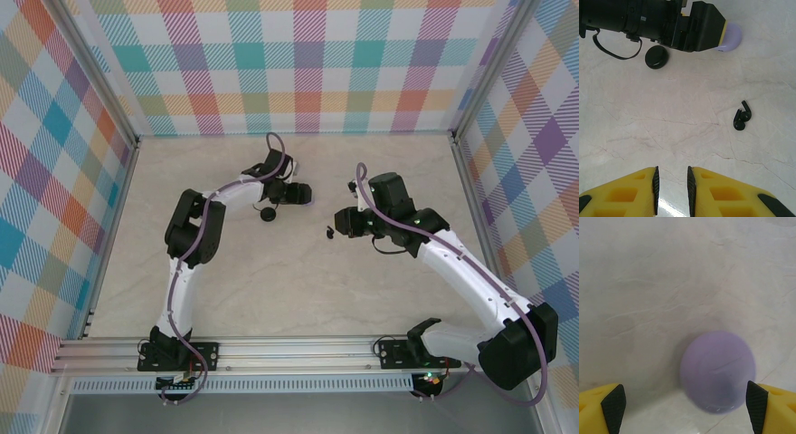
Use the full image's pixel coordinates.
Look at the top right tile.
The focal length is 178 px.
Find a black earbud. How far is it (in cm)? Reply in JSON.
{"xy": [742, 116], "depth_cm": 26.5}
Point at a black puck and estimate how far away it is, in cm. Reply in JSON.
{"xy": [657, 57], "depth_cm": 34.4}
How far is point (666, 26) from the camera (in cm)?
24.1
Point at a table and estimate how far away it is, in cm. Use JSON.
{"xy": [618, 126], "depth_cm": 37.2}
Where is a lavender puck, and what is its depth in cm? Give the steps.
Location: (731, 36)
Opposite edges: (724, 51), (738, 25)
Span in pixels = sqrt((738 - 724)**2 + (51 - 25)**2) = 30 px
Physical span ~ 4.7 cm
Distance = focal length * physical span / span in pixels = 178 * 4.7 / 30 = 27.9 cm
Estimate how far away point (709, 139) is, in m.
0.285
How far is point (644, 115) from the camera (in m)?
0.350
